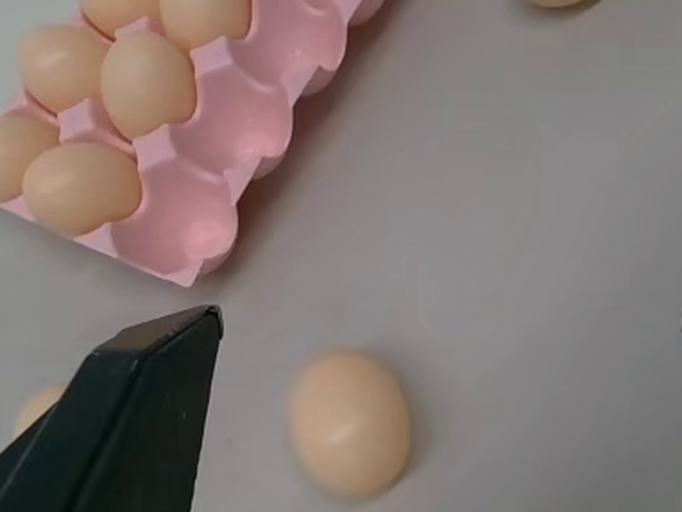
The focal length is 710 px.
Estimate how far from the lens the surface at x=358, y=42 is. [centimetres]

32.3 centimetres

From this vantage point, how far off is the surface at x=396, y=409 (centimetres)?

21.1 centimetres

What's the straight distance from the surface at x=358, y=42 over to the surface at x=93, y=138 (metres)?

0.122 metres

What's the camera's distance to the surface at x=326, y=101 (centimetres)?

31.1 centimetres

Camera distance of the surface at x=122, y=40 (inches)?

11.6 inches

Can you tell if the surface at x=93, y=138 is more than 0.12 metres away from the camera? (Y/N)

Y

